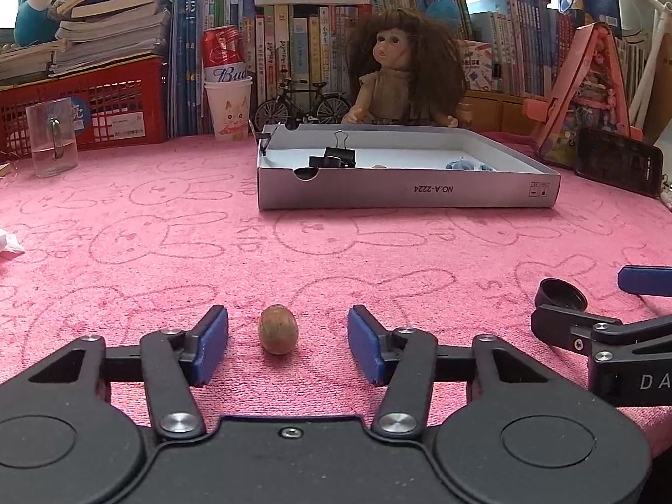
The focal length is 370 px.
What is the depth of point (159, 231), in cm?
26.9
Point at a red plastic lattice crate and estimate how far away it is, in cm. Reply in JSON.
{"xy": [94, 106], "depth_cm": 56.0}
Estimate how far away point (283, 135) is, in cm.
49.7
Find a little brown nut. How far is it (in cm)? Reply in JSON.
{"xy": [277, 328], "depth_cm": 15.1}
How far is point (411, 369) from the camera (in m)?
0.08
